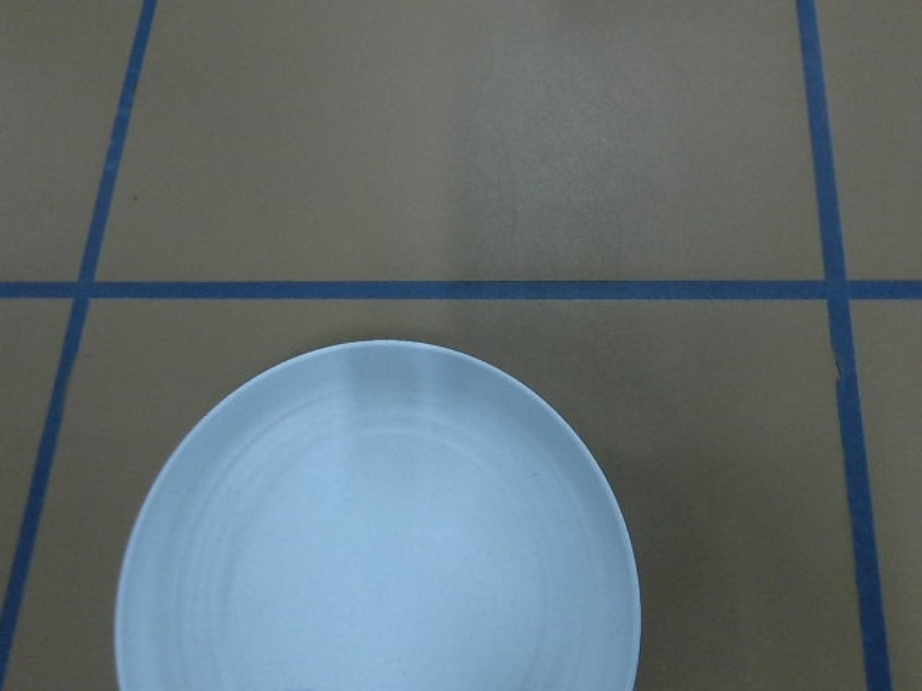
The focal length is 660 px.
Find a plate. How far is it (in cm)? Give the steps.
Location: (382, 518)
Edge pixels: (139, 516), (621, 516)
Apparent size = 621 − 139 = 482 px
Actual size ≈ 22.7 cm
Depth = focal length × actual size / apparent size = 660 × 22.7 / 482 = 31.1 cm
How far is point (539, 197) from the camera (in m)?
0.367
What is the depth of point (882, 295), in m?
0.331
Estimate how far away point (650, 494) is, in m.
0.319
